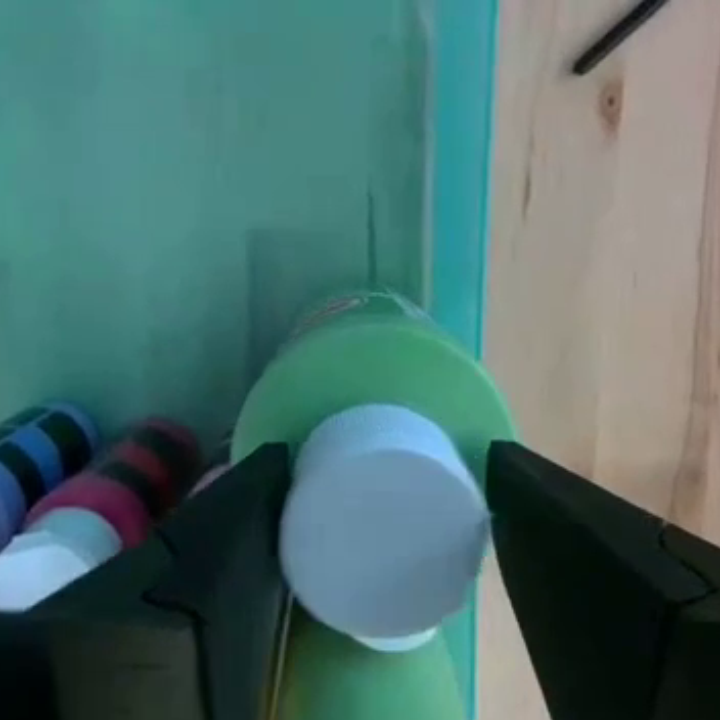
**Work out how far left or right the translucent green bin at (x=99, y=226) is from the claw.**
Probably 9.8 centimetres left.

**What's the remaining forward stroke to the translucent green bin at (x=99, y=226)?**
14.5 centimetres in the pointing direction.

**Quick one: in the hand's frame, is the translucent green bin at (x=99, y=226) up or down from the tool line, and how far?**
Moving 1.8 centimetres up aligns it.

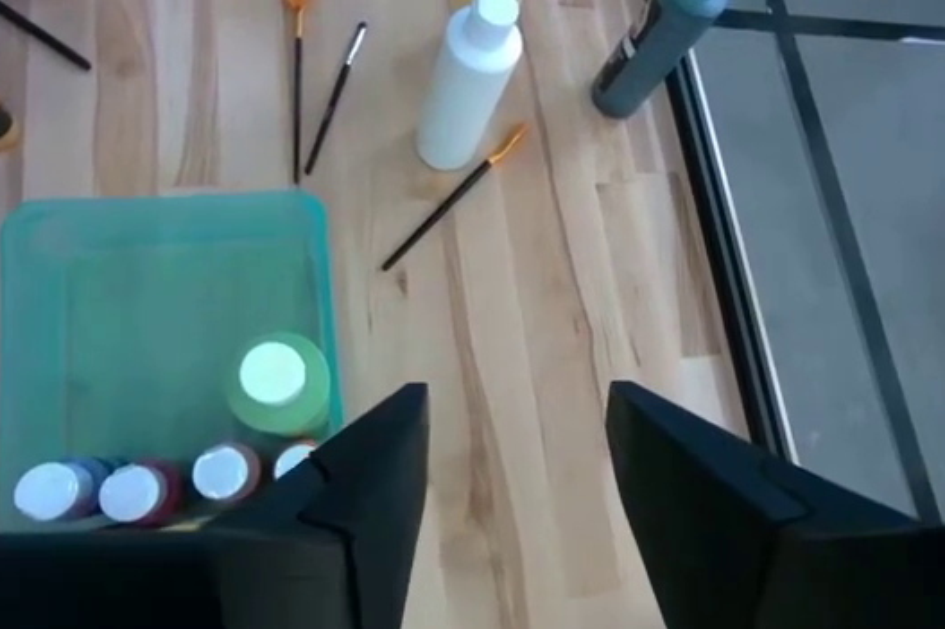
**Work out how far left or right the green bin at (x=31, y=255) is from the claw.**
Probably 29.3 centimetres left.

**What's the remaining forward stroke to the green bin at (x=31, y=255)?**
26.0 centimetres in the pointing direction.

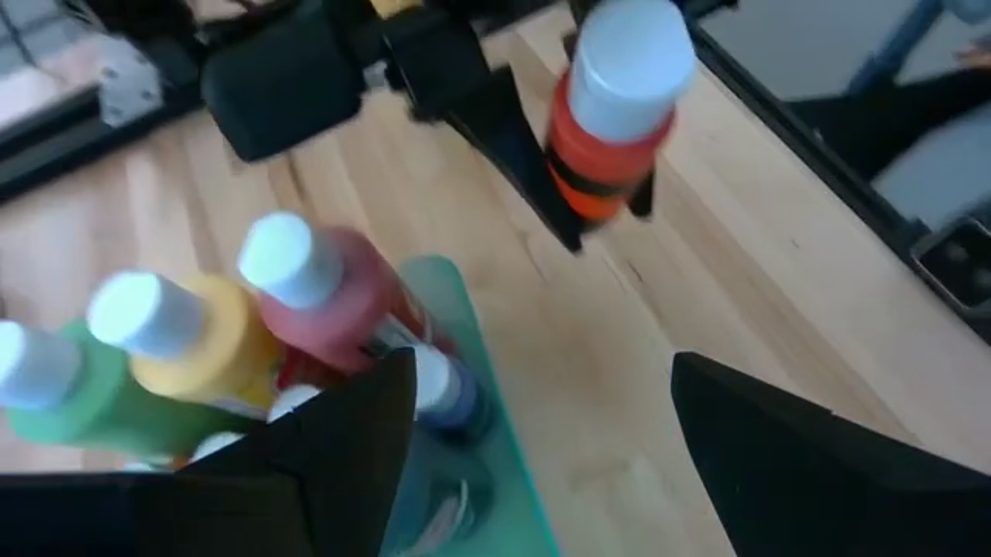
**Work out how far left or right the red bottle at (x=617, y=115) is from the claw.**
Probably 1.7 centimetres right.

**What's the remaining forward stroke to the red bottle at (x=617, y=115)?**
2.5 centimetres in the pointing direction.

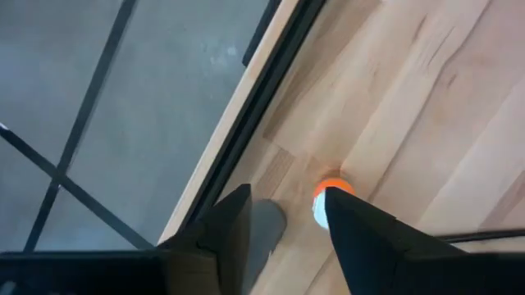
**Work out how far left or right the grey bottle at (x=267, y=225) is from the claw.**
Probably 0.8 centimetres left.

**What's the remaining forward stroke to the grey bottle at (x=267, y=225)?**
10.7 centimetres in the pointing direction.

